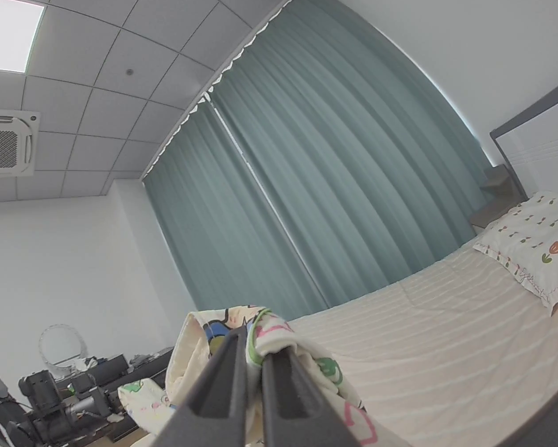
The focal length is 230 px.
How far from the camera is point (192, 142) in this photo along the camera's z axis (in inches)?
96.17

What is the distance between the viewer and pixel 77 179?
219.2cm

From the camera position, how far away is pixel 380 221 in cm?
166.5

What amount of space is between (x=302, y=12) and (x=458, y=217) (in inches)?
84.75

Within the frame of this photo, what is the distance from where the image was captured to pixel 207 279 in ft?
8.489

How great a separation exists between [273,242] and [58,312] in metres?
2.449

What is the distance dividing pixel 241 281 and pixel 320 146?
5.030 feet

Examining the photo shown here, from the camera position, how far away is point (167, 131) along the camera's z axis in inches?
98.38

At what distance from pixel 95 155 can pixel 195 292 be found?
6.877ft

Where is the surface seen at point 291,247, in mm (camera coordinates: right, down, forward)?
(113, 212, 2024)

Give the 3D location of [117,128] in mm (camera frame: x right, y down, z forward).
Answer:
(-1736, -1028, 1973)

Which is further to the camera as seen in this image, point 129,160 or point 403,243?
point 129,160

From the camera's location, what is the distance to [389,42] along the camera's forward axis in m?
1.388

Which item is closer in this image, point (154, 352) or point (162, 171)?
point (154, 352)

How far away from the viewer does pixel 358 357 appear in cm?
83.6

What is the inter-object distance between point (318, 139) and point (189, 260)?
2.051 metres

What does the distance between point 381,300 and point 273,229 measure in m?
1.119

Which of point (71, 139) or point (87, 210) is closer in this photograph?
point (71, 139)

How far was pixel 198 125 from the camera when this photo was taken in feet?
7.801

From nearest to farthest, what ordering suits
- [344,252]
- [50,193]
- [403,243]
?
[403,243] → [344,252] → [50,193]

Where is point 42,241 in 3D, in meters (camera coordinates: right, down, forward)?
(-2.762, 0.254, 1.832)

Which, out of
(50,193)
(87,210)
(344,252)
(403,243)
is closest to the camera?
(403,243)

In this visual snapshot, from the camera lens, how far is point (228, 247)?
7.790 feet
